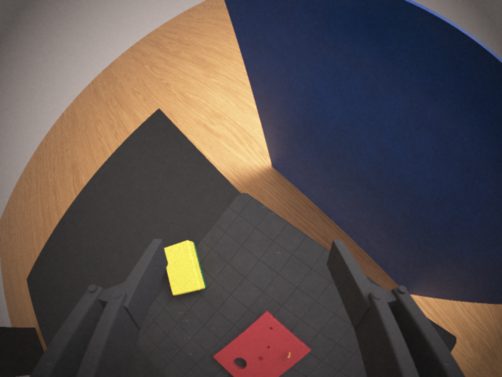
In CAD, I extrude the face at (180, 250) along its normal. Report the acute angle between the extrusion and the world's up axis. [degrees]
0 degrees.
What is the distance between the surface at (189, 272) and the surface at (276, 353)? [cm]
20.9 centimetres.
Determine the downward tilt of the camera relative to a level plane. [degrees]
66 degrees.
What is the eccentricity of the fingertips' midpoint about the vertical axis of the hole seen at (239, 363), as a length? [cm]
20.0 centimetres.
